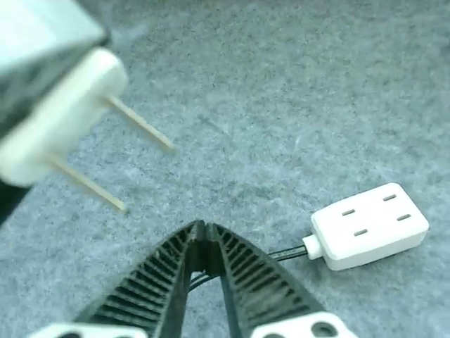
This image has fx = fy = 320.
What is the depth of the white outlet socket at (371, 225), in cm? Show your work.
Real span ≈ 5.6 cm
Edges: (306, 248), (419, 209)
Apparent span = √((419 - 306)² + (248 - 209)²) = 120 px
Distance from the camera = focal length × real span / apparent span = 320 × 5.6 / 120 = 14.9 cm
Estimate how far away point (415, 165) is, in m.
0.183
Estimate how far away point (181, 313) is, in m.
0.099
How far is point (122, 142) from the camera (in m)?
0.246
